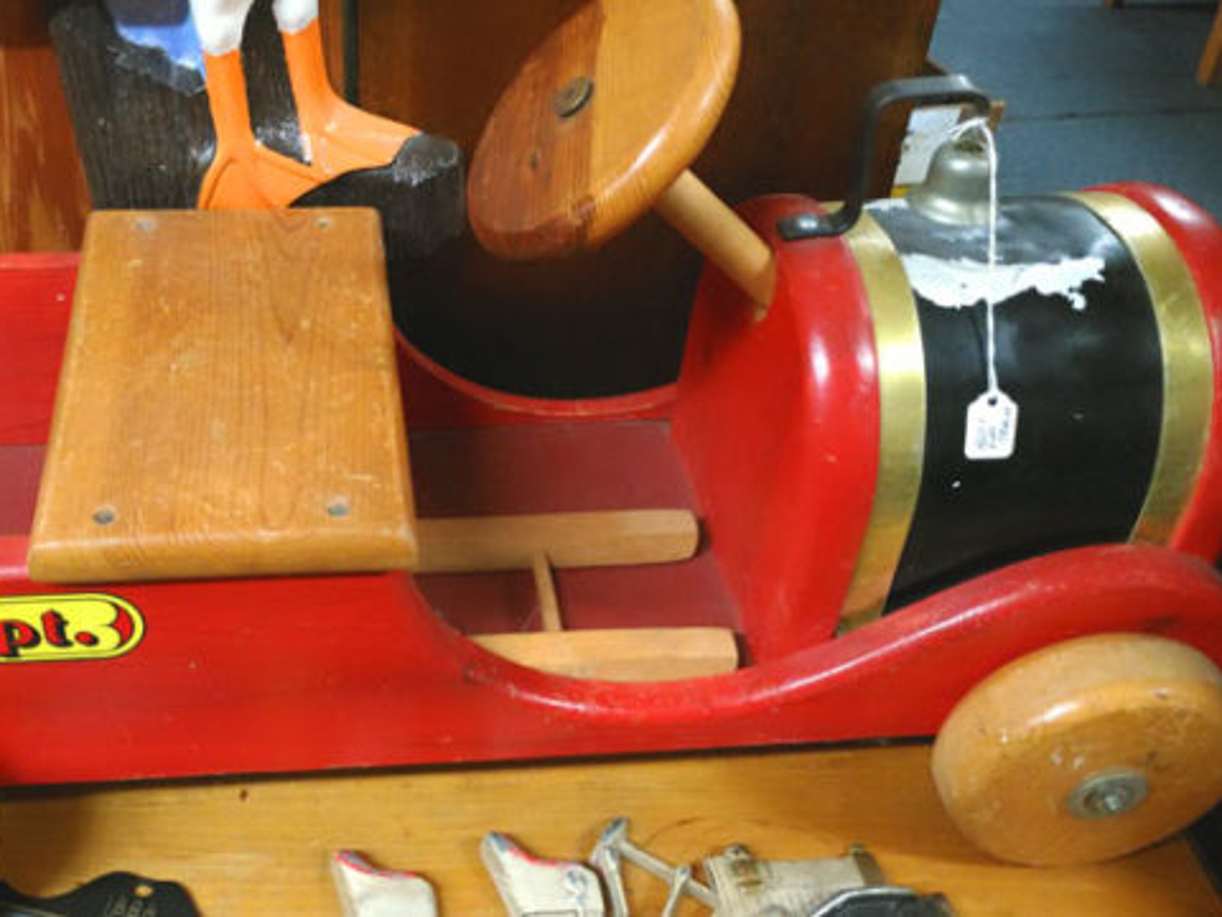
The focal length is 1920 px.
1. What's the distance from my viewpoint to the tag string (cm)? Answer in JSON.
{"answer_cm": 78.7}
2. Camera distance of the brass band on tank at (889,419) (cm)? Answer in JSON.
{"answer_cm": 76.5}
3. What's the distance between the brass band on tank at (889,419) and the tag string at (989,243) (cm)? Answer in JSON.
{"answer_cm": 8.8}
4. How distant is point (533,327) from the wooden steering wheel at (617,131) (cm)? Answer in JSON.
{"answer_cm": 35.7}
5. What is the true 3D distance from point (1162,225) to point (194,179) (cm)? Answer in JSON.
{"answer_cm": 41.5}
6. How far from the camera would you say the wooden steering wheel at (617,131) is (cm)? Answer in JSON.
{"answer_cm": 72.6}
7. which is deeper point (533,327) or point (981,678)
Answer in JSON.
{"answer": "point (533,327)"}
